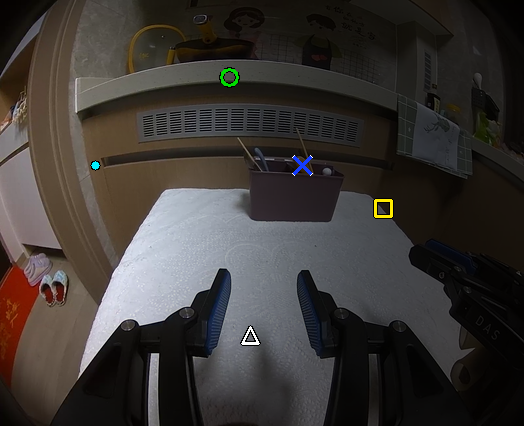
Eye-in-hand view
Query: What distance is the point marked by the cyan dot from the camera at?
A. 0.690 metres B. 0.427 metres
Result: B. 0.427 metres
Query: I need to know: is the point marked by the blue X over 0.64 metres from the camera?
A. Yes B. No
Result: B. No
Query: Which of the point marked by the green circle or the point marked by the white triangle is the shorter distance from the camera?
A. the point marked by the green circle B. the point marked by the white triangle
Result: B. the point marked by the white triangle
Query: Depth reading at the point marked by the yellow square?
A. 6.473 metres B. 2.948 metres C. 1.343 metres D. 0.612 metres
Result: D. 0.612 metres
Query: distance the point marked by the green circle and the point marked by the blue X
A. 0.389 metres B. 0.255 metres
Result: B. 0.255 metres
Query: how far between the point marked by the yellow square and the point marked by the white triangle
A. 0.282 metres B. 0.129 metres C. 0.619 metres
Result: C. 0.619 metres
